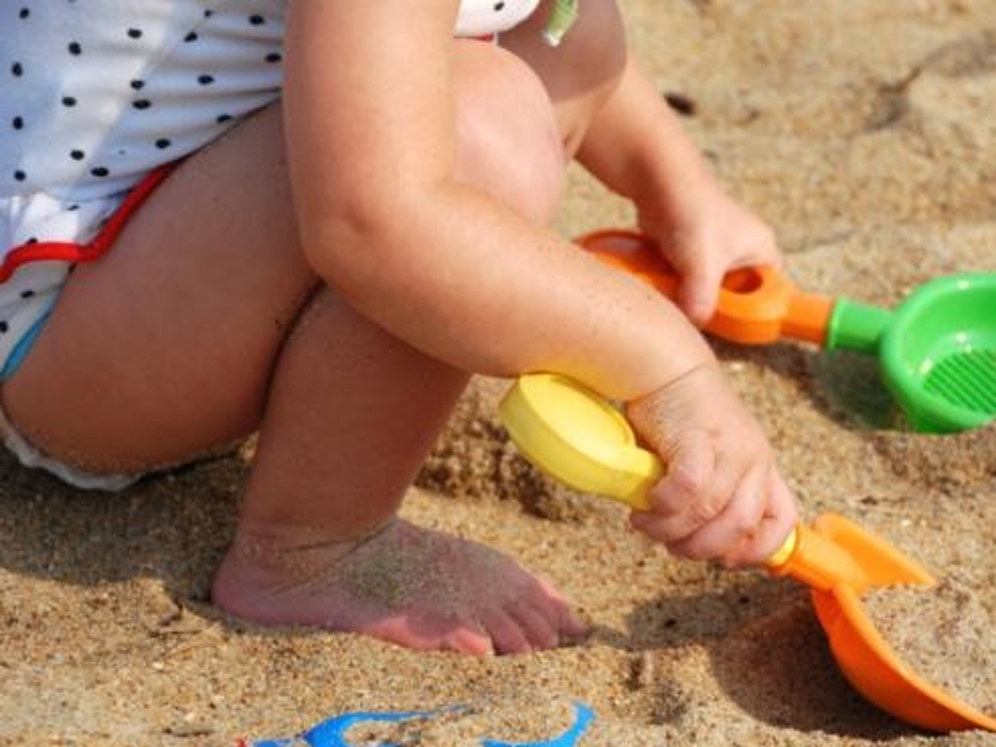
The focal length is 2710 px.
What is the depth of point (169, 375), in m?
0.910
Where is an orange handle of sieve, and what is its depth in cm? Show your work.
Pixel: (735, 300)
Opposite edges: (577, 239), (824, 328)
Apparent size = √((824 − 577)² + (328 − 239)²) = 263 px
Real size ≈ 10.8 cm
Distance = focal length × real size / apparent size = 2710 × 10.8 / 263 = 111.3 cm
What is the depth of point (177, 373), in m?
0.909
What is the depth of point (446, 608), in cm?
95.7
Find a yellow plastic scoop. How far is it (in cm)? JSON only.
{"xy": [804, 555], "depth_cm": 93.3}
